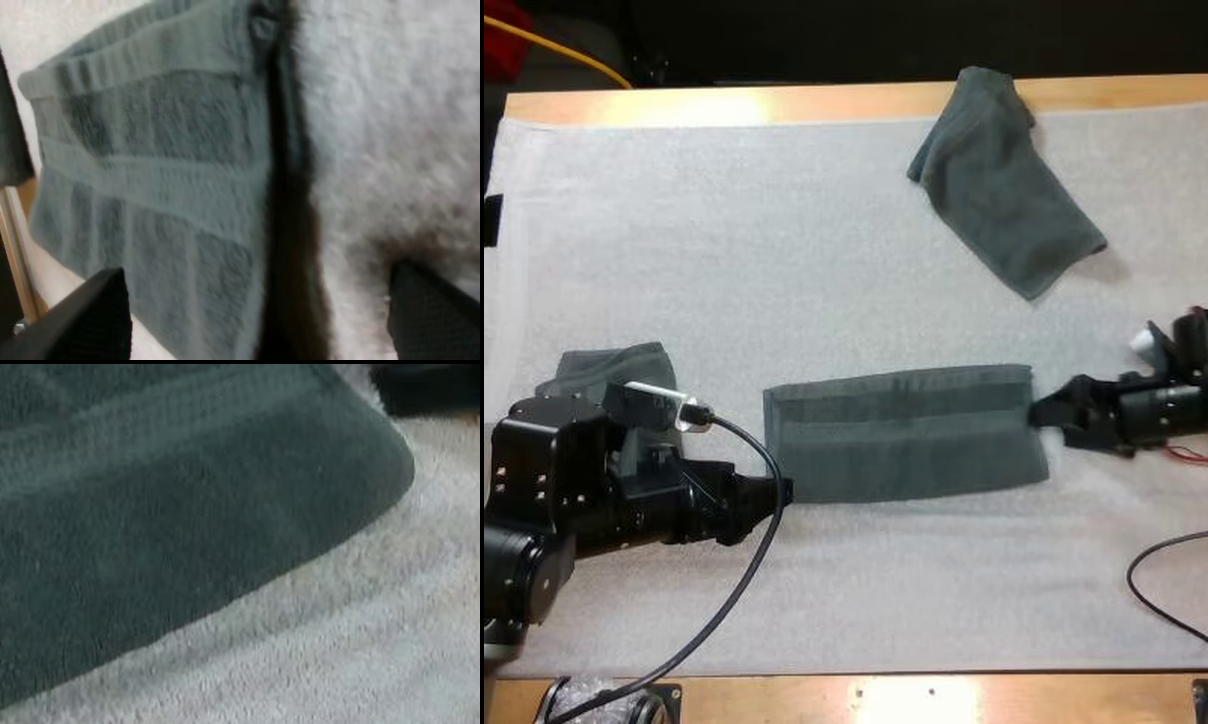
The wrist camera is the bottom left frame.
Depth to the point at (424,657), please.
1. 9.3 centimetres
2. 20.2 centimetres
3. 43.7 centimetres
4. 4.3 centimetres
3.
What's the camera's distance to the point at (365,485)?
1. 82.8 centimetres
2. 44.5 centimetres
2.
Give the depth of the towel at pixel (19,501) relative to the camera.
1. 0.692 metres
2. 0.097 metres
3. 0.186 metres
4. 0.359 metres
4.
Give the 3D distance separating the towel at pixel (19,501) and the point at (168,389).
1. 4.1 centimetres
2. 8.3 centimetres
2.
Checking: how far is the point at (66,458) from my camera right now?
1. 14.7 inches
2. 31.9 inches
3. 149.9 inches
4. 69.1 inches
1.
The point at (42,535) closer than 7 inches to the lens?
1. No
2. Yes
1.
